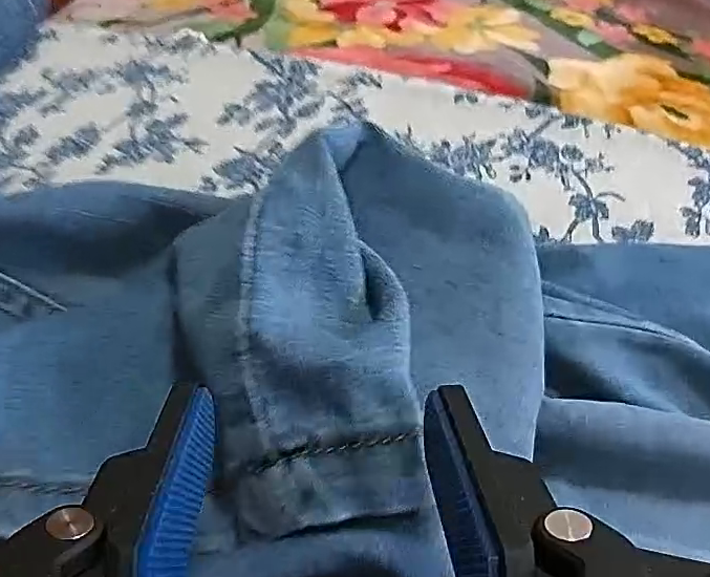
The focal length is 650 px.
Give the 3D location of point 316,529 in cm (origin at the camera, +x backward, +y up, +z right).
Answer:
(-11.7, -4.3, -0.7)

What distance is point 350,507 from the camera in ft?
0.384

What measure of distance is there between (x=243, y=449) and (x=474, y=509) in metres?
0.052

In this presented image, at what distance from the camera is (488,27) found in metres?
1.053

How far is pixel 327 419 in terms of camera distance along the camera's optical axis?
4.86 inches

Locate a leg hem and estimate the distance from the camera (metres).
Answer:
[323,457], 0.121 metres

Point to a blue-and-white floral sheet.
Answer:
[532,144]

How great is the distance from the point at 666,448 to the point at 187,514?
10.8 cm

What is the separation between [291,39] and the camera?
99.1cm

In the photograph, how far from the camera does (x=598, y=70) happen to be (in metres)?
0.974

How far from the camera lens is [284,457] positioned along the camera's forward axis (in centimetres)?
12.1

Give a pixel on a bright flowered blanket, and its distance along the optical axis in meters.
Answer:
(427,14), 1.077 meters

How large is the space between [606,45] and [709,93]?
19.5 centimetres

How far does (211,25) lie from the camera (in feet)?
3.326

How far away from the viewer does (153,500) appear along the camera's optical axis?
82 mm

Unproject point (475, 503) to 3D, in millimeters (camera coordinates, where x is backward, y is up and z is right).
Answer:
(-86, -28, 16)
